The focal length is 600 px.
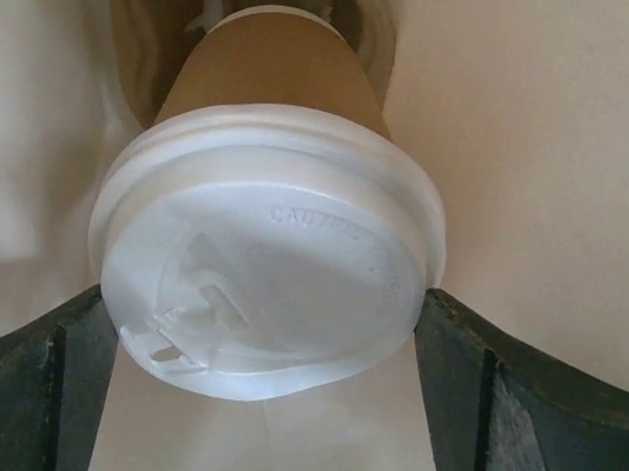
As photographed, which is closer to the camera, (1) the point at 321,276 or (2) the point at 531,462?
(2) the point at 531,462

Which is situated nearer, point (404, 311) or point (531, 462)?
point (531, 462)

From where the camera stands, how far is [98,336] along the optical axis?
0.423ft

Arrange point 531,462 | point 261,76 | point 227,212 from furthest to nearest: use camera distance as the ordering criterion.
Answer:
point 261,76 → point 227,212 → point 531,462

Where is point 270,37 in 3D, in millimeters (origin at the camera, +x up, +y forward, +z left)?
(59, 176, 13)

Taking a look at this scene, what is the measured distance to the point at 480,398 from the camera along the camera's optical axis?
9.9cm

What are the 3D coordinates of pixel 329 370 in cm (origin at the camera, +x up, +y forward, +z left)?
(-3.6, 16.2, -0.4)

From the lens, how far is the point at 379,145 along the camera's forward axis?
0.126 metres

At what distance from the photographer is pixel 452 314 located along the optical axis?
4.73 inches

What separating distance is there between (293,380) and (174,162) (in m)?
0.072

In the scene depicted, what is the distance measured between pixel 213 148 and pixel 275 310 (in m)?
0.046

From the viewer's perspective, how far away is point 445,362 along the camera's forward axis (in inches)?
4.67

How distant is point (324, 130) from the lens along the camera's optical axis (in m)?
0.122

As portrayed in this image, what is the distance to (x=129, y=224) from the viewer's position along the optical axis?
0.125m

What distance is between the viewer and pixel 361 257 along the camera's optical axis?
13.3cm

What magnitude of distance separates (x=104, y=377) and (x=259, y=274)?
0.042 metres

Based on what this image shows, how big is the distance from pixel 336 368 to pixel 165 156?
7.4cm

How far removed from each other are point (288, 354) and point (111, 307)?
0.154 ft

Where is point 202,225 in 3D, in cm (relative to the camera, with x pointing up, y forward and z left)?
(0.2, 12.7, 2.4)

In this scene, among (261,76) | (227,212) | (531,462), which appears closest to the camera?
(531,462)

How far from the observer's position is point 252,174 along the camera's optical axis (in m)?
0.119

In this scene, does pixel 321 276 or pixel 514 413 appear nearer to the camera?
pixel 514 413

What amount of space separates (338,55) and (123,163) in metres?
0.082
